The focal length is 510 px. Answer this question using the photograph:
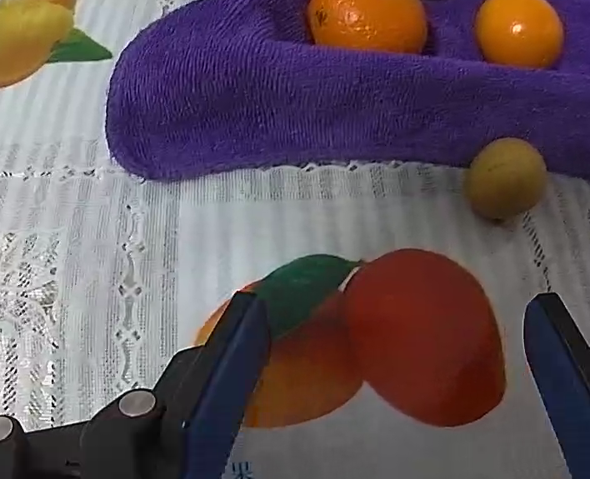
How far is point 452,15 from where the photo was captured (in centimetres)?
18.5

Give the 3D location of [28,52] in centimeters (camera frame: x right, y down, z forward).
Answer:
(-11.0, -6.9, 17.6)

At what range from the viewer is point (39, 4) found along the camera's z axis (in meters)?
0.19

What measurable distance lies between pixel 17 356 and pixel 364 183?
11.7cm

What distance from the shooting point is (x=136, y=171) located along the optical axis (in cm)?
14.7

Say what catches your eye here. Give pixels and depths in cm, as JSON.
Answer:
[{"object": "purple towel", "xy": [572, 109], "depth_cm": 13.5}]

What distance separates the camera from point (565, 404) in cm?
8.4

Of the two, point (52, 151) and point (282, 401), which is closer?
point (282, 401)

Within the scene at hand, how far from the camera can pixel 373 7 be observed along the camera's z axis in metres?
0.15

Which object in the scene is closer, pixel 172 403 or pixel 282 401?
pixel 172 403

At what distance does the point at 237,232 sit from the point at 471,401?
0.261 feet

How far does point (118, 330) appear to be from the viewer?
0.435ft

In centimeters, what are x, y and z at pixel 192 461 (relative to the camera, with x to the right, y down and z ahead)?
(-1.7, 3.5, 7.6)

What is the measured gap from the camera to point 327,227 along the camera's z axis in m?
0.15

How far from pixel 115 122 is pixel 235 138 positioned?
37mm

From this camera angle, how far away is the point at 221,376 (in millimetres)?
92

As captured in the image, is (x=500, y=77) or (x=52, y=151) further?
(x=52, y=151)

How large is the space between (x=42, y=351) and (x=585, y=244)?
16.8cm
